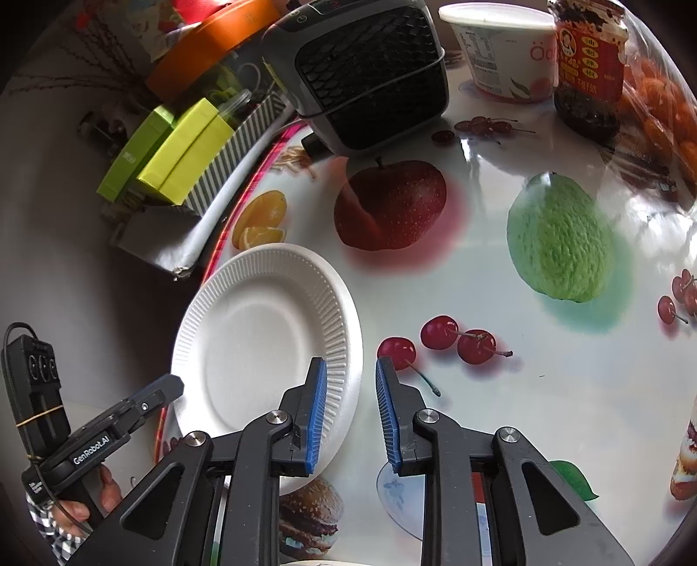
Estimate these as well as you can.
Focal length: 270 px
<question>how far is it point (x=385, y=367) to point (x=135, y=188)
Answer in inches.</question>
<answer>About 17.4 inches</answer>
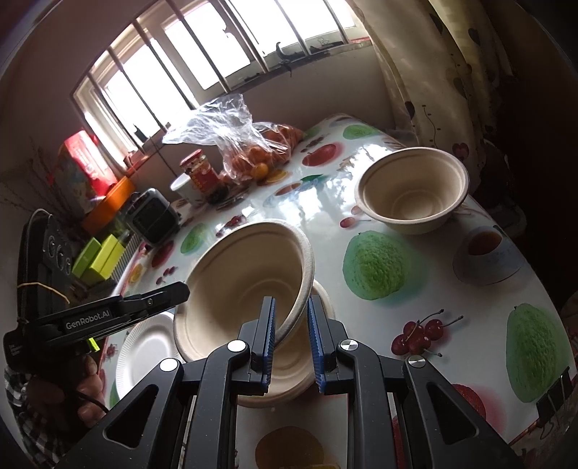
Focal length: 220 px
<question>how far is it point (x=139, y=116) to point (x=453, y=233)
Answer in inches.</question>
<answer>About 38.1 inches</answer>
